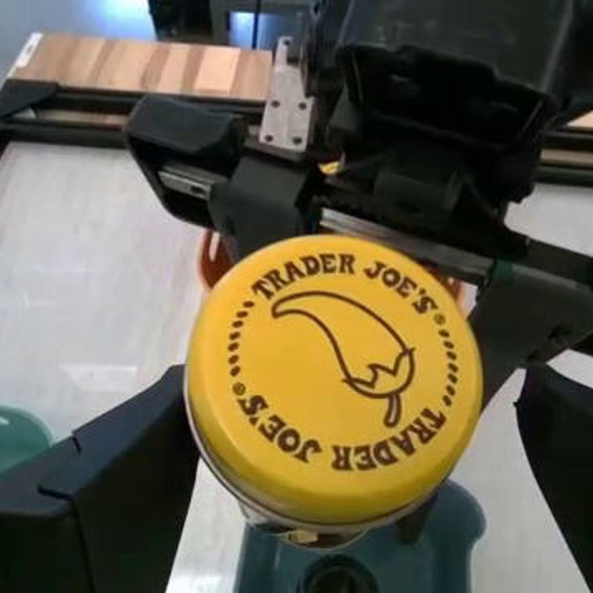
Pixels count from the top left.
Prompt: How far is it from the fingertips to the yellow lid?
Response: ~30 mm.

